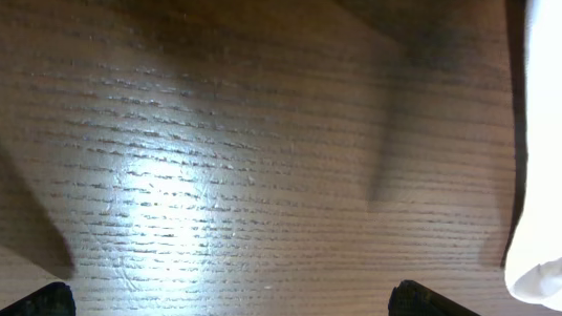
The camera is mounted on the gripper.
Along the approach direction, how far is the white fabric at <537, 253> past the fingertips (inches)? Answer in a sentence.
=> Projected onto the approach axis, the distance from the fingertips to the white fabric at <537, 253> comes to 1.9 in.
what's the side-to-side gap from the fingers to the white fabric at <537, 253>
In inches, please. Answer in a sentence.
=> Lining my fingers up with the white fabric at <537, 253> takes a sideways move of 5.3 in to the right.
